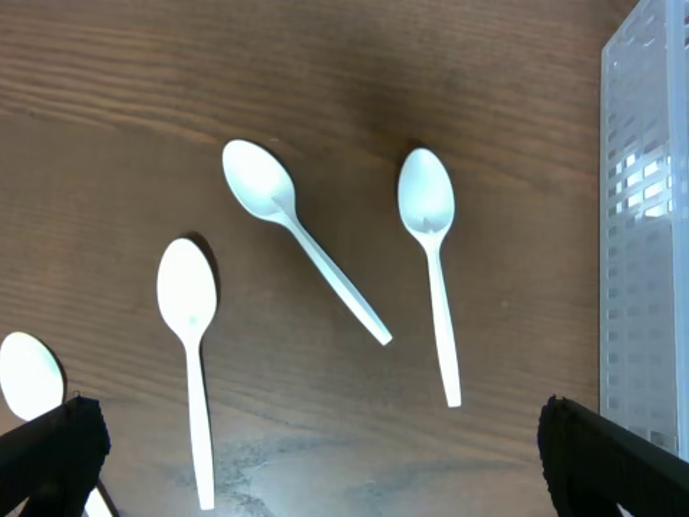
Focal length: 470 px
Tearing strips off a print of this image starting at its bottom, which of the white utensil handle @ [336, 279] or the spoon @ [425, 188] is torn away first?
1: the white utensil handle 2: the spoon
1
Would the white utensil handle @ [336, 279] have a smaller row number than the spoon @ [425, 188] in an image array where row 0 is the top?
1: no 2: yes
1
